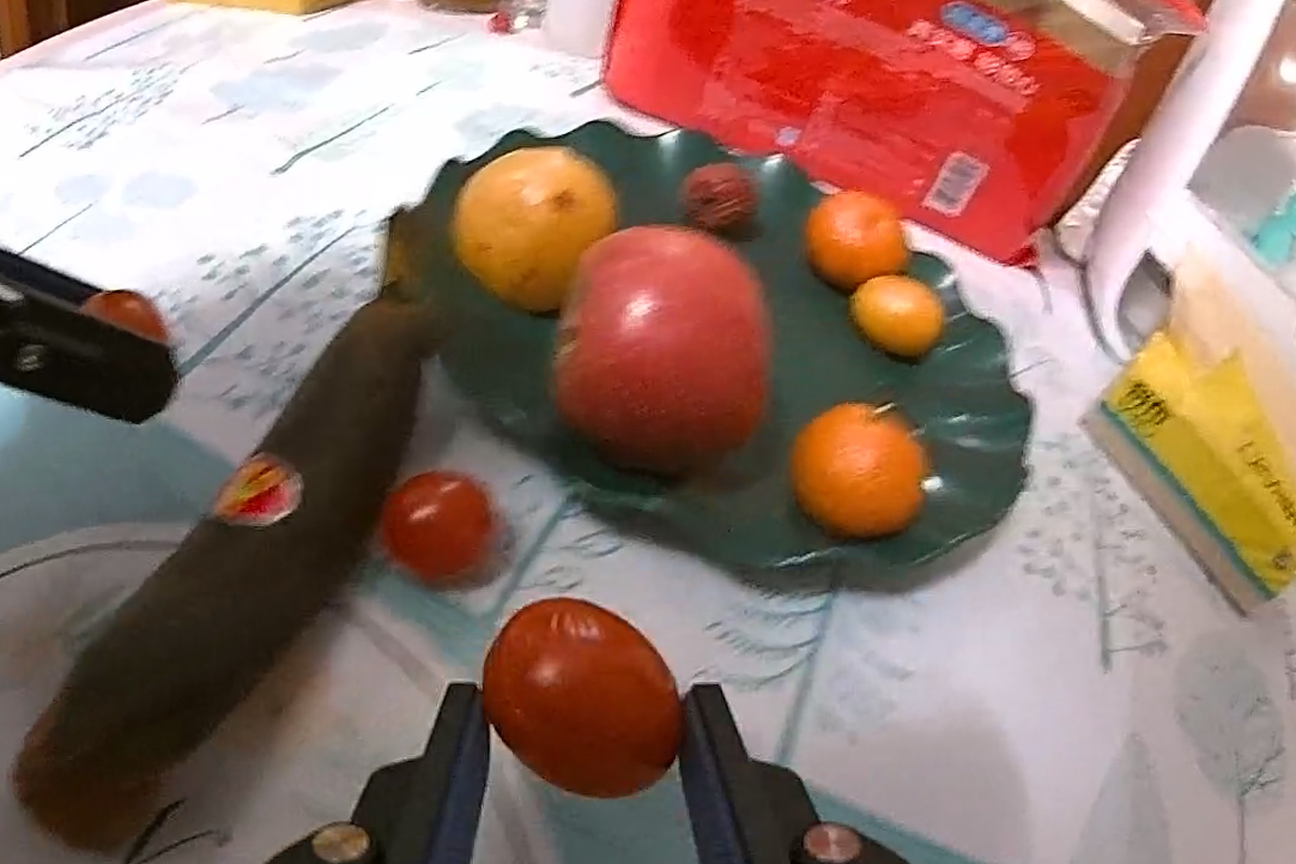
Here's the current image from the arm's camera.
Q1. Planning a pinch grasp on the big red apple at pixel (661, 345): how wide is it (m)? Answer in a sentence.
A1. The width across the big red apple at pixel (661, 345) works out to 0.053 m.

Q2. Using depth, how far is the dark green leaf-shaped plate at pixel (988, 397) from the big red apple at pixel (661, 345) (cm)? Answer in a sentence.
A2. The actual distance between the dark green leaf-shaped plate at pixel (988, 397) and the big red apple at pixel (661, 345) is close to 16.4 cm.

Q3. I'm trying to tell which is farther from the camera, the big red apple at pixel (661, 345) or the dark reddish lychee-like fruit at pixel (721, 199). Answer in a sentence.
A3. Of the big red apple at pixel (661, 345) and the dark reddish lychee-like fruit at pixel (721, 199), the camera is farther from the dark reddish lychee-like fruit.

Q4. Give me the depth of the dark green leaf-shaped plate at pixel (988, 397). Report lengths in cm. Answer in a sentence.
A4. The range from the camera to the dark green leaf-shaped plate at pixel (988, 397) is 25.3 cm.

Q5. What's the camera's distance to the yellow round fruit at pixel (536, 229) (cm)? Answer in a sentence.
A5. The yellow round fruit at pixel (536, 229) has a depth from the camera of 21.3 cm.

